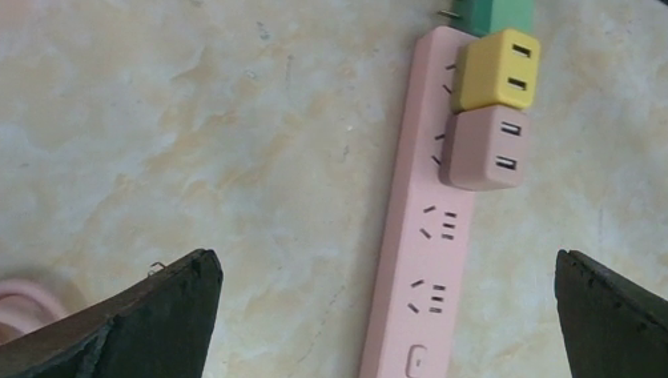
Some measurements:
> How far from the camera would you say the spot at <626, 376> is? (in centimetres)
10.0
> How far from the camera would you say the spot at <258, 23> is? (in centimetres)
32.3
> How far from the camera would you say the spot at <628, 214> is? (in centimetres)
40.7
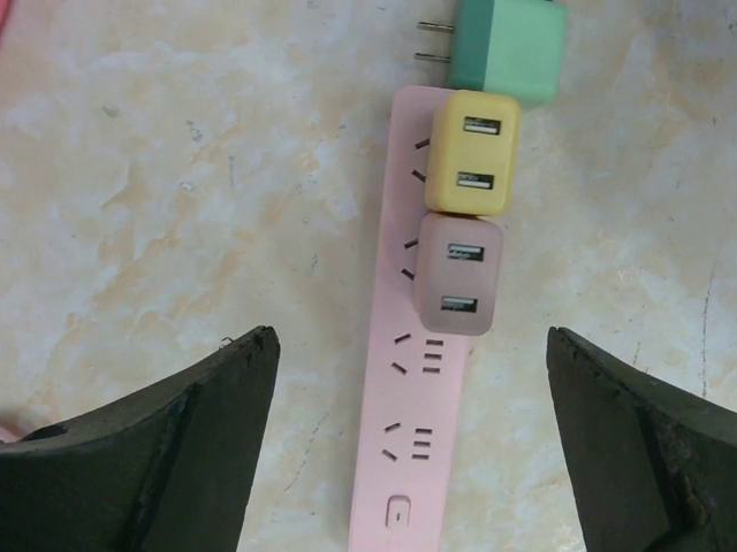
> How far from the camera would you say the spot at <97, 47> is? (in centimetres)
23.3
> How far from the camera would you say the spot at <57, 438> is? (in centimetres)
7.3
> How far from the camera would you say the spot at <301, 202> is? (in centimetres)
24.0
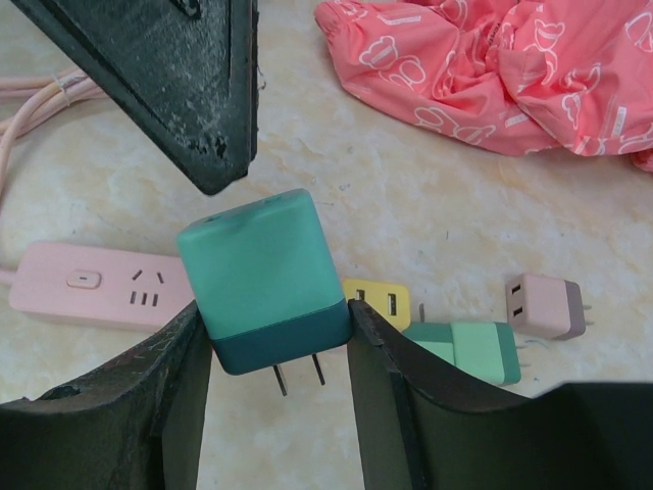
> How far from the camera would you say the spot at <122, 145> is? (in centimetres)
32.3
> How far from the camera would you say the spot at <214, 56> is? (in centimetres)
8.6
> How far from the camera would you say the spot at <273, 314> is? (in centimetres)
12.1
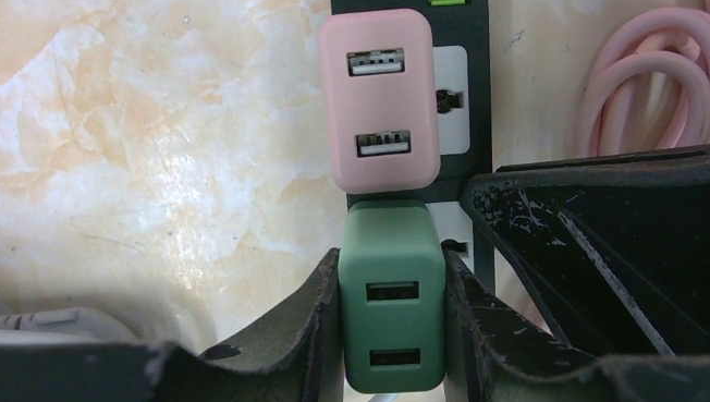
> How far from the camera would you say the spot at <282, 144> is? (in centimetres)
18.3
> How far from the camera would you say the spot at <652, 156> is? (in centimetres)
10.5
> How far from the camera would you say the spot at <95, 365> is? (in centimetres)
3.5
